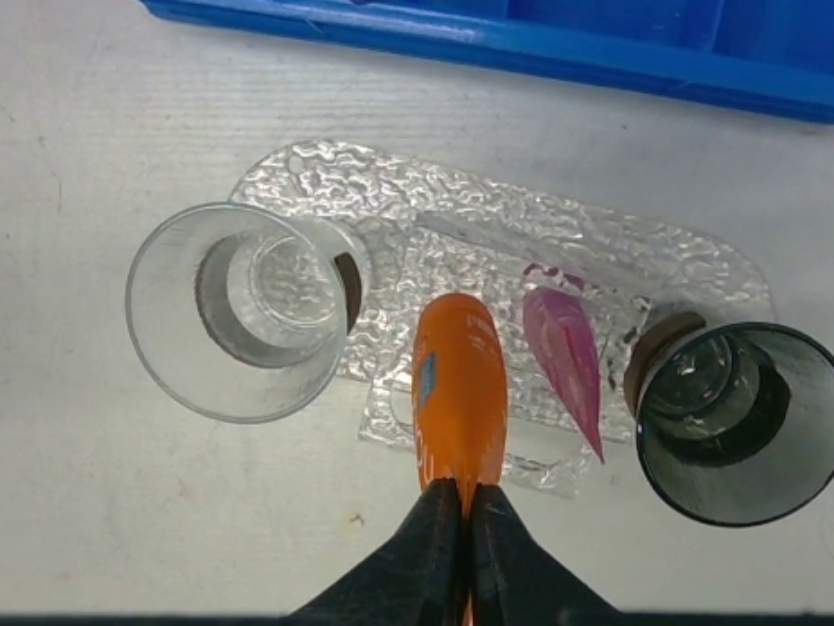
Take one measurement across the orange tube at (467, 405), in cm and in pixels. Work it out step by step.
Actual size ≈ 2.5 cm
Edge pixels: (414, 405), (507, 405)
Size in the image = 507 - 414 = 93 px
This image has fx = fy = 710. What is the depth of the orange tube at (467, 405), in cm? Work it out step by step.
Distance from the camera = focal length × actual size / size in the image = 710 × 2.5 / 93 = 19.1 cm
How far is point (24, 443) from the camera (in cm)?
40.1
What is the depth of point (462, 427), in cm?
16.7
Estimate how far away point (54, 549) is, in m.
0.422
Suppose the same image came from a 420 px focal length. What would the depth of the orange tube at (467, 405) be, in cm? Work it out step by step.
Distance from the camera = focal length × actual size / size in the image = 420 × 2.5 / 93 = 11.3 cm
